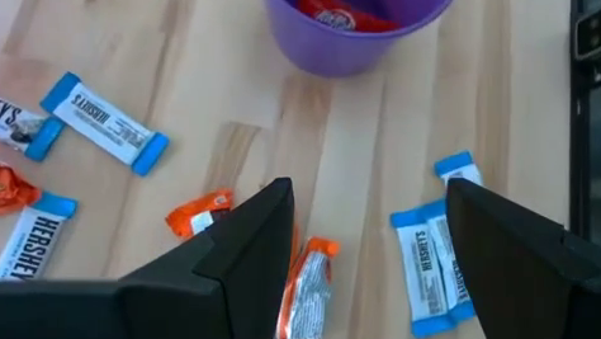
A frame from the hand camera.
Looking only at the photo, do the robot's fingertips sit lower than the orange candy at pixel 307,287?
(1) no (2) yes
(1) no

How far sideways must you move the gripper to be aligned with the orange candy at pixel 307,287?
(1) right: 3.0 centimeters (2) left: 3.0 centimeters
(2) left: 3.0 centimeters

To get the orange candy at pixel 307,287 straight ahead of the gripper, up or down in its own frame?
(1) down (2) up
(1) down

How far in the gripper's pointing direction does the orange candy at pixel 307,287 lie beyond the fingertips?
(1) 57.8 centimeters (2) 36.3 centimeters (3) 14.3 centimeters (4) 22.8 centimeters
(3) 14.3 centimeters

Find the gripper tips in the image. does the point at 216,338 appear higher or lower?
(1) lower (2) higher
(1) lower

